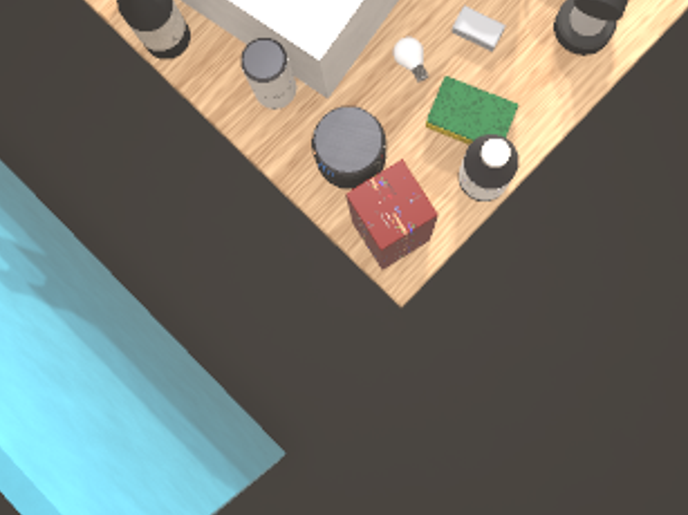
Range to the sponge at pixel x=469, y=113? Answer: 1.28 m
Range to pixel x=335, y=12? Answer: 1.33 m
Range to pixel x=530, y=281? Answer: 1.95 m
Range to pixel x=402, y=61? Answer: 1.30 m
